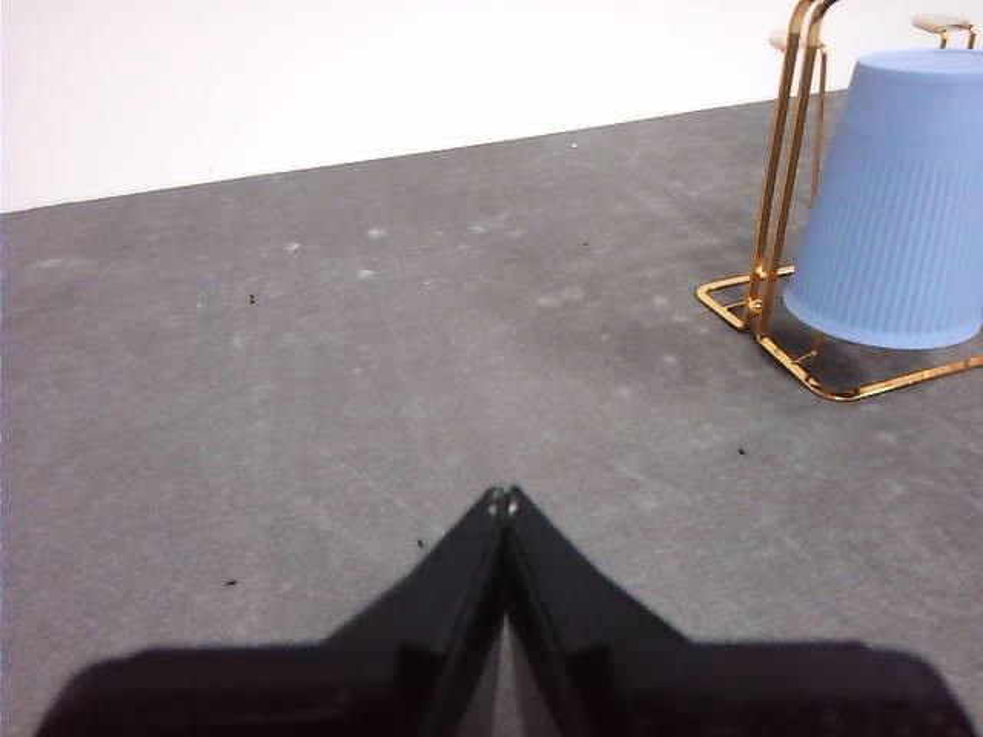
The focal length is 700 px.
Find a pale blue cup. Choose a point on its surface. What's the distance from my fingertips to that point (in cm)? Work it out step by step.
Where the fingertips would meet: pixel (502, 509), depth ≈ 13.3 cm
Pale blue cup: pixel (888, 264), depth ≈ 28.4 cm
Forward = object depth - fingertip depth = 28.4 - 13.3 = 15.1 cm
Right of the fingertips ≈ 15.6 cm
Down from the fingertips ≈ -6.9 cm
Distance = sqrt(forward^2 + right^2 + down^2) = sqrt(15.1^2 + 15.6^2 + (-6.9)^2) = 22.8 cm
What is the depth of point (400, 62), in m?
0.66
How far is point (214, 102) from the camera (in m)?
0.63
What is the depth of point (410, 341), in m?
0.40
